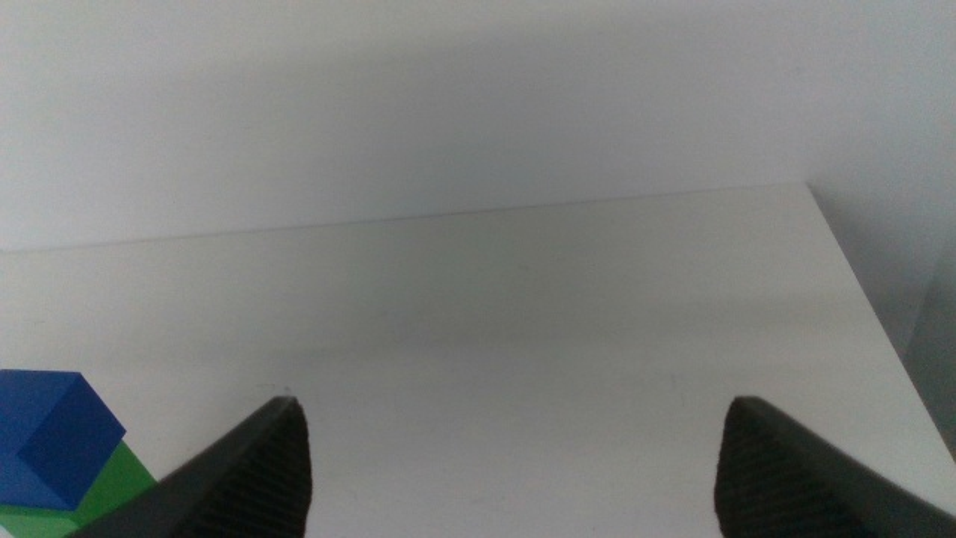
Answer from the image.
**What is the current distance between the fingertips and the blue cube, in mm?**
Roughly 305 millimeters.

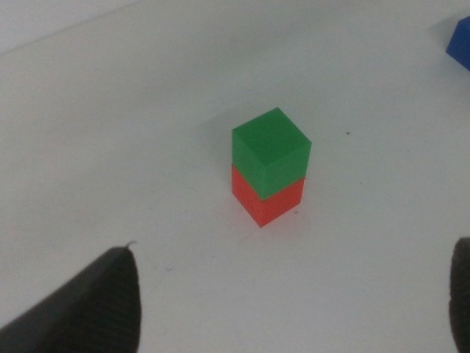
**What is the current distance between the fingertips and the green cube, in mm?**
Roughly 319 millimeters.

